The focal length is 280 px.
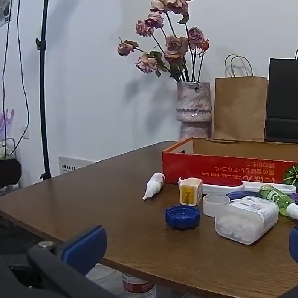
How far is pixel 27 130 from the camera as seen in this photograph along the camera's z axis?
1.833m

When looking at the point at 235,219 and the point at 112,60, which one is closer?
the point at 235,219

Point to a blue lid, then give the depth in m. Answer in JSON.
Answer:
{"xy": [182, 217], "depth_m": 0.402}

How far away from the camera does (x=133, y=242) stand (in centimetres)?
37.5

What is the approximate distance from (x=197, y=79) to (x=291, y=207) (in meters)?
0.781

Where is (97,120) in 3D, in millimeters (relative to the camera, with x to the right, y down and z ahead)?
(-264, -146, 1420)

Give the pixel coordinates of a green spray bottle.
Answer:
(283,202)

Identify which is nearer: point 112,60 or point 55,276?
point 55,276

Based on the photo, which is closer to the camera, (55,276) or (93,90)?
(55,276)

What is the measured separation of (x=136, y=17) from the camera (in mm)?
1193

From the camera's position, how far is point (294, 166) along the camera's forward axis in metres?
0.494

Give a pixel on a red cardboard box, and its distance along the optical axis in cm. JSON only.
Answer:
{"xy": [238, 170], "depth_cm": 54.3}

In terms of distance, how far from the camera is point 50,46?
156.1cm

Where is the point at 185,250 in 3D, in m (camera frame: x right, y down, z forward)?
(0.046, 0.133, 0.349)

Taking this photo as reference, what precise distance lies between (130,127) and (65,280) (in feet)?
4.103

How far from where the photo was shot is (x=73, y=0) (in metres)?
1.409

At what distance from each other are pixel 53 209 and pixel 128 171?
0.873ft

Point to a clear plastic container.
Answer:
(246, 217)

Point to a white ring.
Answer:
(216, 204)

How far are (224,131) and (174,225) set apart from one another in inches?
25.60

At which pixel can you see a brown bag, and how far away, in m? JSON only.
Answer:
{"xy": [241, 108], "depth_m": 0.934}

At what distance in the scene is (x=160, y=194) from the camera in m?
0.555

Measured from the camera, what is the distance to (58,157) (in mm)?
1663
